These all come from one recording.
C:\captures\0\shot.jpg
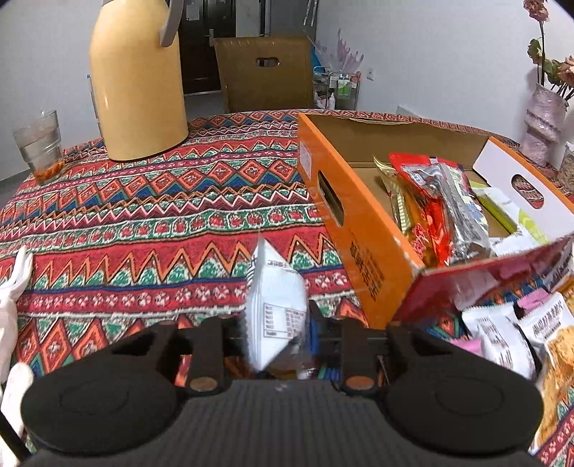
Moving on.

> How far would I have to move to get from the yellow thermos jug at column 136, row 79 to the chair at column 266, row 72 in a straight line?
About 74.7 cm, straight-line.
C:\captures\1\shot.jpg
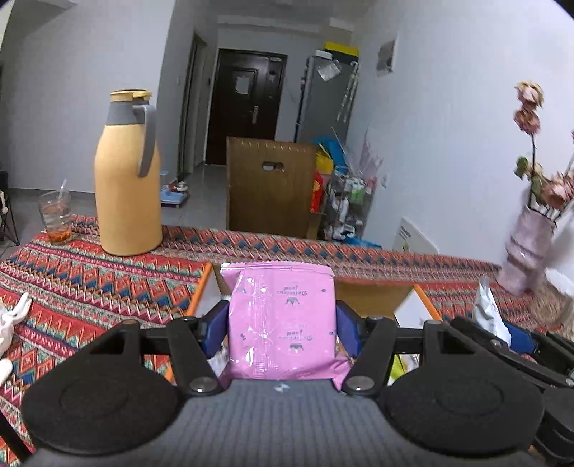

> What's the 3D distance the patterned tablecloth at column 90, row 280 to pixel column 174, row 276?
I get 16.0 cm.
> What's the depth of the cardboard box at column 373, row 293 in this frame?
It's about 39.8 cm away.
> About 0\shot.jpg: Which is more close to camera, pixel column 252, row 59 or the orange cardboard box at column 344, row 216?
The orange cardboard box at column 344, row 216 is closest.
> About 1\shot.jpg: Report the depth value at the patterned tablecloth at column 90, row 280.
Depth: 37.4 cm.
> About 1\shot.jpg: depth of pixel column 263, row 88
Estimated at 410.2 cm.
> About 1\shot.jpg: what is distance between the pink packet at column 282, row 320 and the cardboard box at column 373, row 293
Around 29.9 cm.
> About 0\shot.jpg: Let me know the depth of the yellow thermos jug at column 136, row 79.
26.6 cm or so.
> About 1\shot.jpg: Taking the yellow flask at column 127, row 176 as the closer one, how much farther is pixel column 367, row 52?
Looks like 179.4 cm.
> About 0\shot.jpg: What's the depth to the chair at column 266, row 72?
I'd say 87.0 cm.
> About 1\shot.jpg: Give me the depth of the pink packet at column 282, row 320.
The depth is 13.9 cm.
